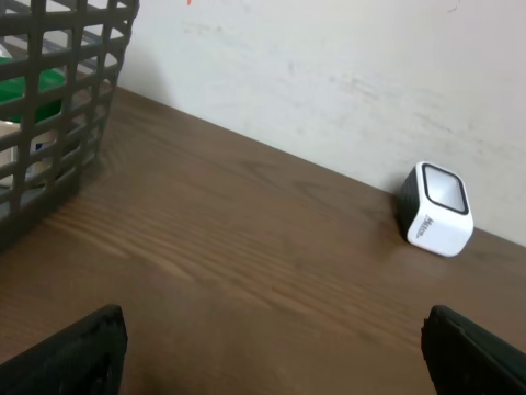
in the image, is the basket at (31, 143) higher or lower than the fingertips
Higher.
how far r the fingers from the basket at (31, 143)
214 mm.
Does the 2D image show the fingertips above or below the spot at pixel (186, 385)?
Above.
